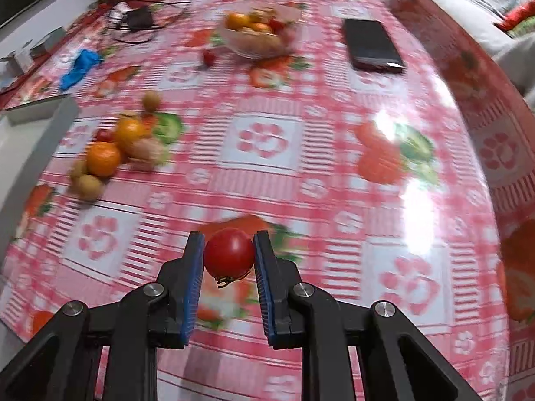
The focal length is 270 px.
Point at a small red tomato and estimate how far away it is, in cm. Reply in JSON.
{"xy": [229, 252], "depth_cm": 10.3}
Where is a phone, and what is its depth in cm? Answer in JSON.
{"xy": [372, 48], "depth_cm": 30.4}
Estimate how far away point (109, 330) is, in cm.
6.0
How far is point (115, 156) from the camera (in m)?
0.248
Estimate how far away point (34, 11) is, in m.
1.496
